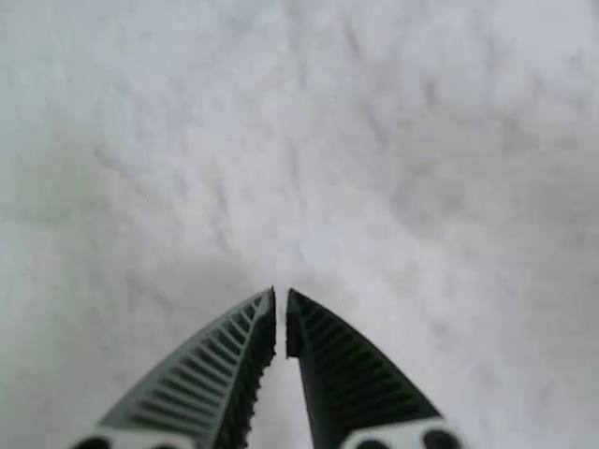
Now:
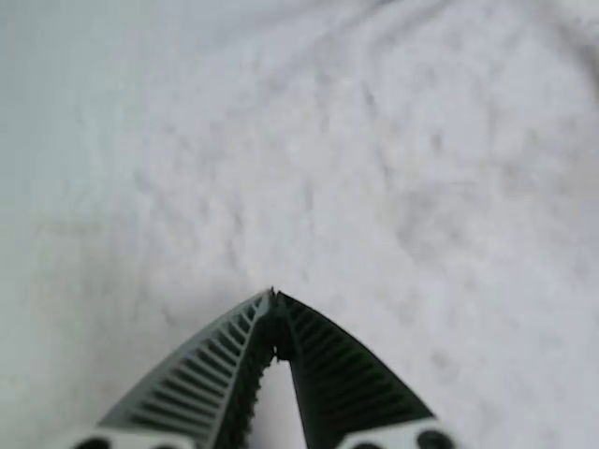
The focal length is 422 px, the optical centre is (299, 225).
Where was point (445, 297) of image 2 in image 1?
[443, 267]
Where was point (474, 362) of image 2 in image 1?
[471, 328]
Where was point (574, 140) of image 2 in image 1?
[580, 87]
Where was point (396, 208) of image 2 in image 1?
[390, 173]
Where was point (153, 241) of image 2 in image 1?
[131, 223]
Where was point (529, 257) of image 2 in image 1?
[527, 221]
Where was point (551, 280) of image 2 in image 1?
[548, 243]
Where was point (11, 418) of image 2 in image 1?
[24, 409]
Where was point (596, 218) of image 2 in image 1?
[597, 176]
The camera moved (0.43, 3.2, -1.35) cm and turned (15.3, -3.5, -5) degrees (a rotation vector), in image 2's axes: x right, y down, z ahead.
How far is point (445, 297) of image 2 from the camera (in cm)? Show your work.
In image 1: (443, 267)
Lens distortion: small
Corrected for the turn = (443, 267) rotated by (-15.3, 3.5, 5) degrees = (474, 405)
Shift in y = 405 − 297 = 108 px
Pixels from centre = 405 − 225 = 180 px
Depth = (focal length × move down − pixels from centre × move ahead) / shift = (422 × 3.2 − 180 × (-1.35)) / 108 = (1350.4 − (-243)) / 108 = 1593.4 / 108 = 14.8 cm
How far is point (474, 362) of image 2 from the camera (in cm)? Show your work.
In image 1: (471, 328)
Lens distortion: small
Corrected for the turn = (471, 328) rotated by (-15.3, 3.5, 5) degrees = (508, 483)
Shift in y = 483 − 362 = 121 px
Pixels from centre = 483 − 225 = 258 px
Depth = (focal length × move down − pixels from centre × move ahead) / shift = (422 × 3.2 − 258 × (-1.35)) / 121 = (1350.4 − (-348.3)) / 121 = 1698.7 / 121 = 14.0 cm
